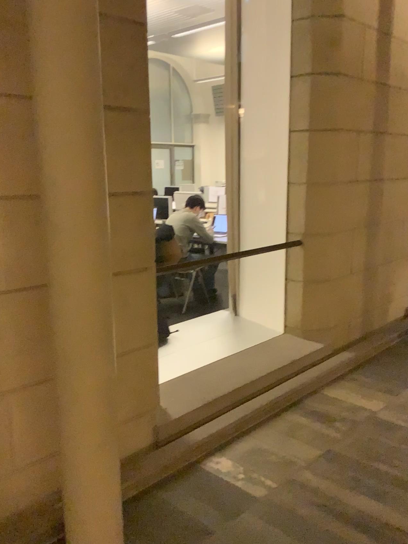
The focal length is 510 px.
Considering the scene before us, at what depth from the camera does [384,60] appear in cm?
428

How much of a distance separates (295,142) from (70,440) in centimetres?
287

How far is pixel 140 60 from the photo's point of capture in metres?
2.40

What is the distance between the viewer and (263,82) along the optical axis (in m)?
4.14

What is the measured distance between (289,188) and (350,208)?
576 mm

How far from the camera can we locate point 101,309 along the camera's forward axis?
179cm

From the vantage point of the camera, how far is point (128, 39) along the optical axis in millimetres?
2345

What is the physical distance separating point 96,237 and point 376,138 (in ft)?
11.1

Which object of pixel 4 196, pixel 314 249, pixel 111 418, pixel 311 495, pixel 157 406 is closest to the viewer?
pixel 111 418

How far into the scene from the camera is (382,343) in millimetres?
4347

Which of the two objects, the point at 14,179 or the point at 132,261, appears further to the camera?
the point at 132,261

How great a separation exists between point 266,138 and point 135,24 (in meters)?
2.04

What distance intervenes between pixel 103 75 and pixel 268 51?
2204mm

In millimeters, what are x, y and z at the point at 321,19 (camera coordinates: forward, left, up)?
(3710, -850, 1826)

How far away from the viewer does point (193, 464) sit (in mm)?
2608

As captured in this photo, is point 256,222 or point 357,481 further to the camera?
point 256,222

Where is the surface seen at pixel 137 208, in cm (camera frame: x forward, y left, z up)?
(249, 32, 31)

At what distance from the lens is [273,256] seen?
4370 millimetres

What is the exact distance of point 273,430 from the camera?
295 centimetres

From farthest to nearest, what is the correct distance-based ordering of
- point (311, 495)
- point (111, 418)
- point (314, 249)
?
point (314, 249), point (311, 495), point (111, 418)

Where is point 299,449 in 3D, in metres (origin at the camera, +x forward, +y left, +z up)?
(2.74, -0.51, -0.95)

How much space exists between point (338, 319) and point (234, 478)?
83.3 inches

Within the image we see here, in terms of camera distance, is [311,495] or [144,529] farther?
[311,495]
